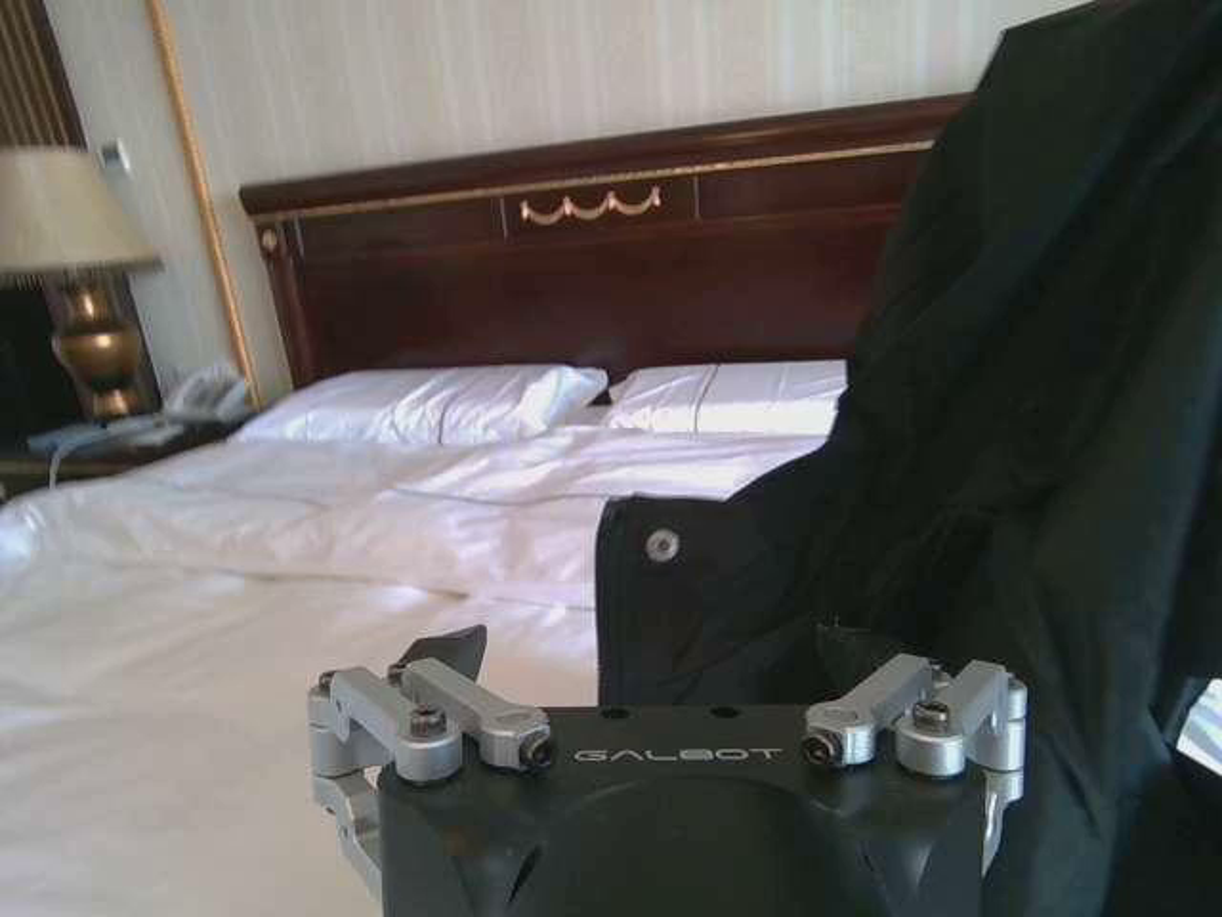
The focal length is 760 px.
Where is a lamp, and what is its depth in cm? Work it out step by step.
Position in the image: (65, 230)
Edges: (79, 149), (79, 383)
Apparent size = 383 − 149 = 234 px
Physical size ≈ 63.0 cm
Depth = focal length × physical size / apparent size = 760 × 63.0 / 234 = 204.6 cm
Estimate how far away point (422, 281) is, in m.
1.995
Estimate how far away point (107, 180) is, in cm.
223.5
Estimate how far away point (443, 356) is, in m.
2.063
